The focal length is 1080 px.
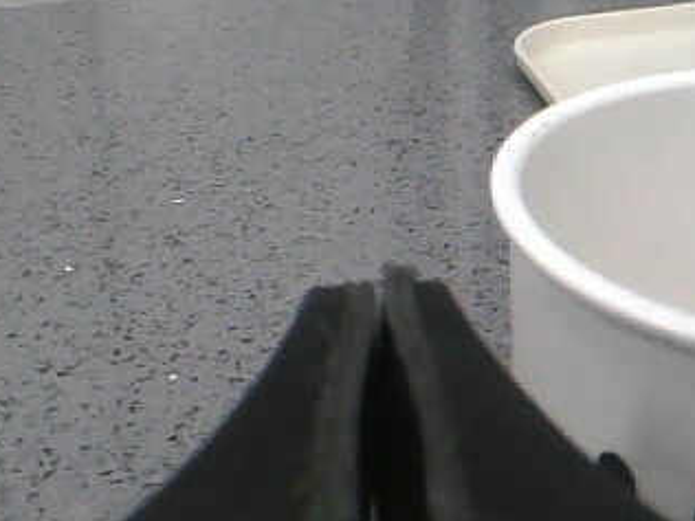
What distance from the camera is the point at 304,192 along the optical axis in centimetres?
35.6

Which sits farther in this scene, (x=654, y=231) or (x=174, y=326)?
(x=174, y=326)

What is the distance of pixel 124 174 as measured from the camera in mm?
381

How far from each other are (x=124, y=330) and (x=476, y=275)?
0.096 meters

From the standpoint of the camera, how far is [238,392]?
0.266m

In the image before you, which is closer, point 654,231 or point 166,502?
point 166,502

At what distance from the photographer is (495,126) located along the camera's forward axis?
1.291 ft

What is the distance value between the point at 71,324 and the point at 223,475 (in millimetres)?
227

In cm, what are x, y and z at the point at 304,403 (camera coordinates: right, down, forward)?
(-0.4, 1.2, 9.3)

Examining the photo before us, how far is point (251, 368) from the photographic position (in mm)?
273

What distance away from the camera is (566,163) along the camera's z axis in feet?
0.611

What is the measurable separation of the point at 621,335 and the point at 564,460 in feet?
0.181

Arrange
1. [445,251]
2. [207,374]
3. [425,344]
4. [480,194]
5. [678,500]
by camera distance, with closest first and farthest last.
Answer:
[425,344], [678,500], [207,374], [445,251], [480,194]

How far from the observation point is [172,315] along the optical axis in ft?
0.976

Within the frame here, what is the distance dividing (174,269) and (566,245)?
15.8 cm

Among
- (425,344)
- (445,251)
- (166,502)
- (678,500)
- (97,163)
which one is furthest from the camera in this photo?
(97,163)

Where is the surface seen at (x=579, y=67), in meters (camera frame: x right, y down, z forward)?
(0.096, -0.079, 0.436)

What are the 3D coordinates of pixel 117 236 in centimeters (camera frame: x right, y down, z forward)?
(-7.1, -0.8, 34.0)

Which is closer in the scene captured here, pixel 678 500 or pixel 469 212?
pixel 678 500

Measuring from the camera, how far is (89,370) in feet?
0.916

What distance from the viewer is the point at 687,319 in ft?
0.419

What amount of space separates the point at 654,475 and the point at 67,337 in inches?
7.42

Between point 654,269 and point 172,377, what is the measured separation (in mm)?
125
